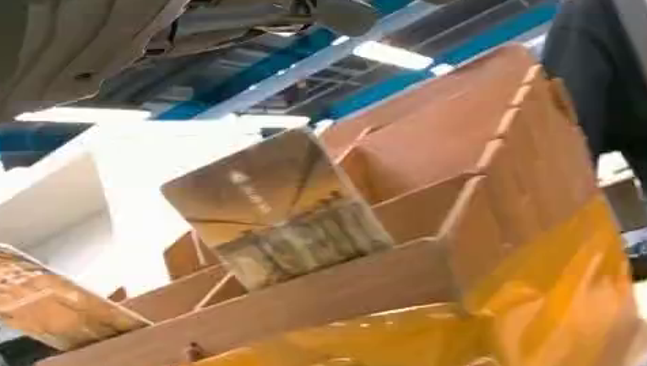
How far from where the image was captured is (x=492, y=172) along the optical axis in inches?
5.91

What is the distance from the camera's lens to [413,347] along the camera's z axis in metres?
0.14

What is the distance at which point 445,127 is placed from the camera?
9.95 inches

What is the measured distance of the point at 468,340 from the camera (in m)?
0.13

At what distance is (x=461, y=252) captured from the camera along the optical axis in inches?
5.16

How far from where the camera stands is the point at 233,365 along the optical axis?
0.564ft

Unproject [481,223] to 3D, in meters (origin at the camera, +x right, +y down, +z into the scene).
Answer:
(0.039, 0.010, 0.140)

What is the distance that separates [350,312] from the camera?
5.77 inches

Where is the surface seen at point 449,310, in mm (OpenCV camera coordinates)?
(28, 29, 129)

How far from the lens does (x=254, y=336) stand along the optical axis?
0.17m

